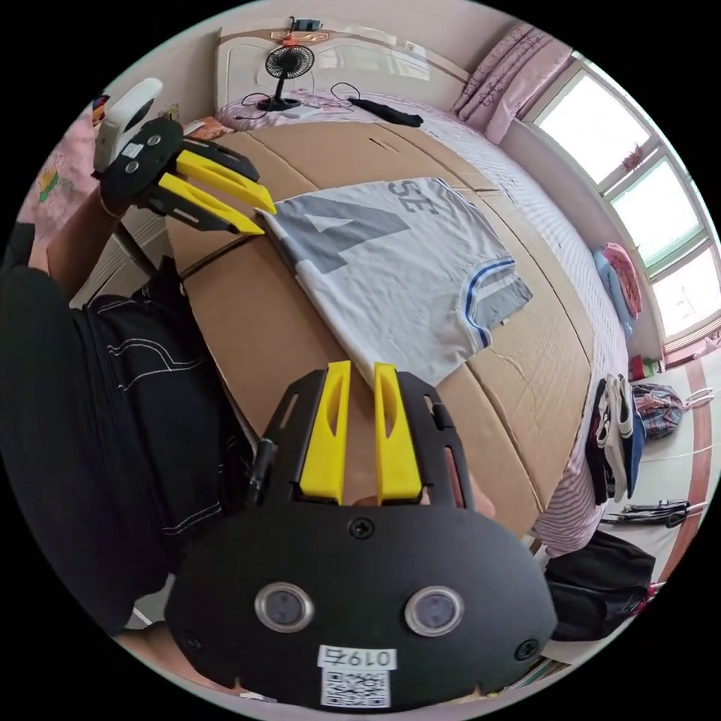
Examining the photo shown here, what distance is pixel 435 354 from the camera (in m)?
0.38

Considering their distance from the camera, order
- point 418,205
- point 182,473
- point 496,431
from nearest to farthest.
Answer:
point 182,473 → point 496,431 → point 418,205

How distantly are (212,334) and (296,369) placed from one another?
17.9 cm

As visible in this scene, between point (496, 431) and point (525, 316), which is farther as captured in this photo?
point (525, 316)

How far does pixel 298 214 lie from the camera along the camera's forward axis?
0.39m

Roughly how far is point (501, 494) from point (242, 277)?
29.52 inches

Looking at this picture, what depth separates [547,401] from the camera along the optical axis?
1.593 ft

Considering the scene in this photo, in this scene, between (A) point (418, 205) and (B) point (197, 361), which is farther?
(A) point (418, 205)

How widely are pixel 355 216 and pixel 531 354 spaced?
616mm

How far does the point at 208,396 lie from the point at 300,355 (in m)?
0.19

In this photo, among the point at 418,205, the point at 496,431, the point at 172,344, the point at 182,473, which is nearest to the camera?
the point at 182,473

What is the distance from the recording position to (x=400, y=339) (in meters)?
0.39

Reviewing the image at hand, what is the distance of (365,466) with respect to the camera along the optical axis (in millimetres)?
335

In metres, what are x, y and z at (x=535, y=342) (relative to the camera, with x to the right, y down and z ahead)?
(0.550, -0.076, 0.525)

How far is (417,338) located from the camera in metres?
0.39

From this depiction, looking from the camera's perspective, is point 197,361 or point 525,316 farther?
point 525,316

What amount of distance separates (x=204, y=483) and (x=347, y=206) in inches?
25.36

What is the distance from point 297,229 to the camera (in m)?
0.39

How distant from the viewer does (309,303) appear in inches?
14.90

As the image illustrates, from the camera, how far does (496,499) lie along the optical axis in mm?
372

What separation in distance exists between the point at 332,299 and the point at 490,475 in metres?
0.51

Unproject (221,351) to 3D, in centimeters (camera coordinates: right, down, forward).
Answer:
(-24.9, -2.6, 33.0)

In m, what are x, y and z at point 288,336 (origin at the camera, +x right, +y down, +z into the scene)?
(-0.128, -0.052, 0.359)
